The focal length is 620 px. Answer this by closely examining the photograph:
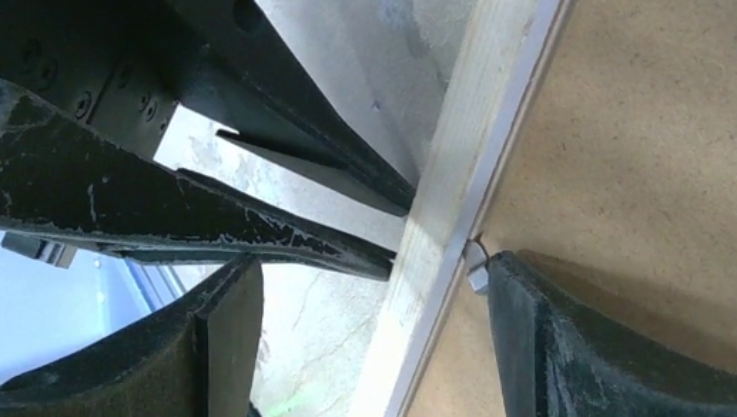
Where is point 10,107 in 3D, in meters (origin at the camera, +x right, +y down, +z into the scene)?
(-0.052, -0.015, 0.091)

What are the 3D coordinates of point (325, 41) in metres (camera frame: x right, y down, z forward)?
(-0.015, -0.057, 0.211)

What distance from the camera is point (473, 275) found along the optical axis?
15.9cm

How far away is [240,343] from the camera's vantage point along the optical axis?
0.397 ft

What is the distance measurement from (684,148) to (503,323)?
0.162ft

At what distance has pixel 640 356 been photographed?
8.3 centimetres

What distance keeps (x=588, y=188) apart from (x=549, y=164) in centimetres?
1.0

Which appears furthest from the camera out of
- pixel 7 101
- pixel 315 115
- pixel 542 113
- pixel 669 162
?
pixel 315 115

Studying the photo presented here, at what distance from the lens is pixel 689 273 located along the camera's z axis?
11.4 centimetres

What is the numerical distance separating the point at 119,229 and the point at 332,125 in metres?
0.059

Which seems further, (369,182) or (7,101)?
(369,182)

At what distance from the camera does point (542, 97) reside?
0.132 m

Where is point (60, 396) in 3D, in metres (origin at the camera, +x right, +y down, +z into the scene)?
(-0.031, 0.019, 0.064)

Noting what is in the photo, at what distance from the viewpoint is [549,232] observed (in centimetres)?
13.9

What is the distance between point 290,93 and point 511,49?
0.174 ft

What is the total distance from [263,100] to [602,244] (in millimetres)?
82

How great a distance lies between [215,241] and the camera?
13.8 cm

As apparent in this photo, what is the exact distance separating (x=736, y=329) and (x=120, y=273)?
0.527 m

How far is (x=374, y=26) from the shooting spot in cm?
18.7

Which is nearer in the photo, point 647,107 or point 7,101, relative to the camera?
point 7,101

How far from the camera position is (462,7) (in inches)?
6.16

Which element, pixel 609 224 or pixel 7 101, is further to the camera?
pixel 609 224

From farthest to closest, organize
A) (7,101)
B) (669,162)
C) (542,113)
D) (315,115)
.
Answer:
(315,115) > (542,113) > (669,162) > (7,101)
